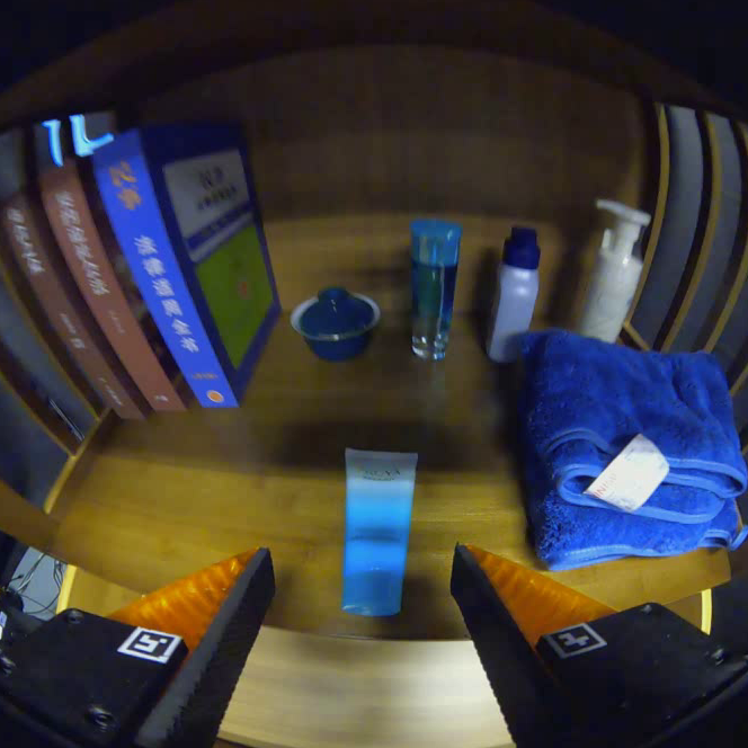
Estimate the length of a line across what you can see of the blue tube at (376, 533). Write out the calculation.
Real span ≈ 3.9 cm
Endpoints: (345, 532), (408, 535)
Span in the image = √((408 - 345)² + (535 - 532)²) = 63 px
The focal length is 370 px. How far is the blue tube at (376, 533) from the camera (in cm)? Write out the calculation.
Distance = focal length × real span / span in the image = 370 × 3.9 / 63 = 22.9 cm
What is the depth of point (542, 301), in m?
0.34
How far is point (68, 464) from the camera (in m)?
0.25
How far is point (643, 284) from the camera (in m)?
0.26
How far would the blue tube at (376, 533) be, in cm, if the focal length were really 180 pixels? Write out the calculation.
Distance = focal length × real span / span in the image = 180 × 3.9 / 63 = 11.1 cm
